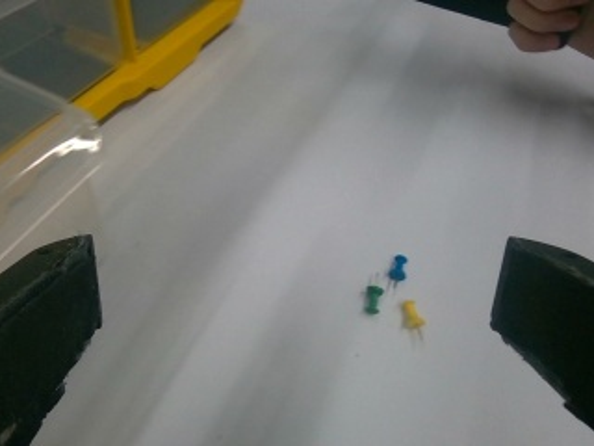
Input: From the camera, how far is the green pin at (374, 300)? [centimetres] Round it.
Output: The distance from the camera to the green pin at (374, 300) is 21 centimetres.
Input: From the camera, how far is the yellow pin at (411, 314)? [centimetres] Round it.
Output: The distance from the camera to the yellow pin at (411, 314) is 21 centimetres.
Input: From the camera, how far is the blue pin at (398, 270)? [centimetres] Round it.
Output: The distance from the camera to the blue pin at (398, 270) is 22 centimetres.
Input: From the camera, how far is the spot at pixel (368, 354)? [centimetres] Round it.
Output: The distance from the camera to the spot at pixel (368, 354) is 20 centimetres.
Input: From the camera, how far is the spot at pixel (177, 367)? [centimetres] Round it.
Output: The distance from the camera to the spot at pixel (177, 367) is 17 centimetres.
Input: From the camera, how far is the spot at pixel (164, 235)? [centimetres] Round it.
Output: The distance from the camera to the spot at pixel (164, 235) is 21 centimetres.
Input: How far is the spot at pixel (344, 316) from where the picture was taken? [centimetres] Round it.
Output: Along the camera's viewing axis, the spot at pixel (344, 316) is 21 centimetres out.
